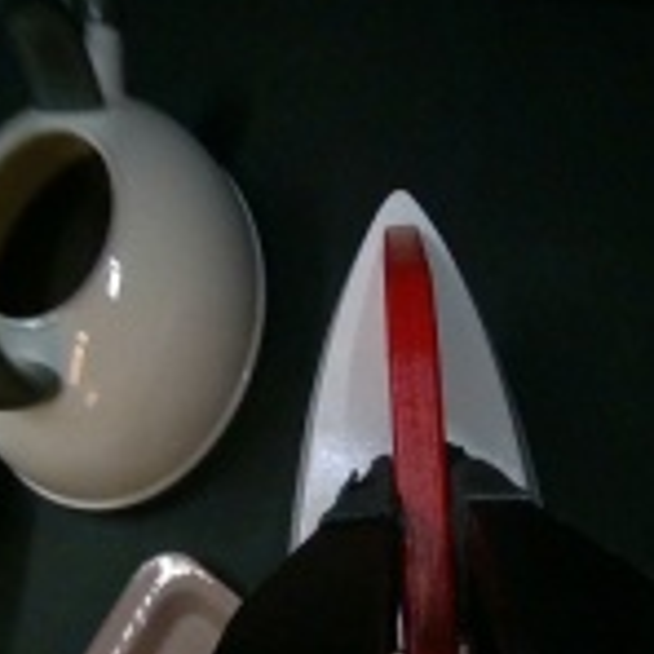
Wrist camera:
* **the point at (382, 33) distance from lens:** 30.4 cm
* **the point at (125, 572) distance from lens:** 26.6 cm
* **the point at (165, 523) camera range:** 26.7 cm
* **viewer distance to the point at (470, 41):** 29.6 cm
